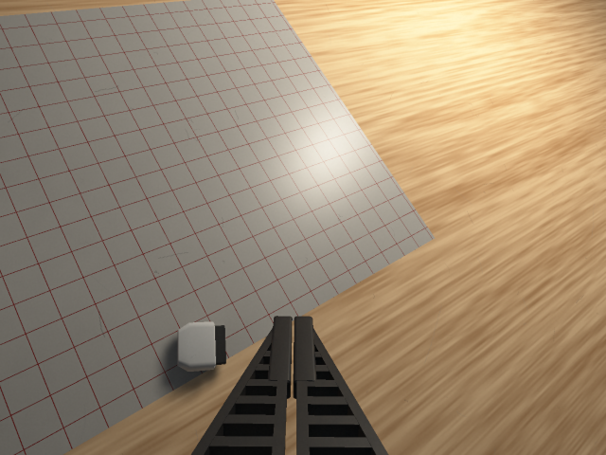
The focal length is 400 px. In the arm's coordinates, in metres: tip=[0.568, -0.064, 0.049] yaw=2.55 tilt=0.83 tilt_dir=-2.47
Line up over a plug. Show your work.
Plug: pixel (201, 346)
Going straight down, the gripper lands at: (241, 358)
Error right in the picture ≈ -0.026 m
Error up in the picture ≈ 0.003 m
Picture right, in the arm's axes = (cos(yaw), sin(yaw)) = (cos(2.55), sin(2.55)) = (-0.830, 0.558)
Picture up, in the arm's axes = (-sin(yaw), cos(yaw)) = (-0.558, -0.830)
Move = error right · picture right + error up · picture up = -0.026 · (-0.830, 0.558) + 0.003 · (-0.558, -0.830) = (0.020, -0.017) m
Goal = tip + move = (0.568, -0.064) + (0.020, -0.017) = (0.588, -0.081) m
Length of the move = √(0.020² + (-0.017)²) = 0.026 m
Lined up to begin with (within 0.02 m)? 0.026 ≥ 0.02, so no
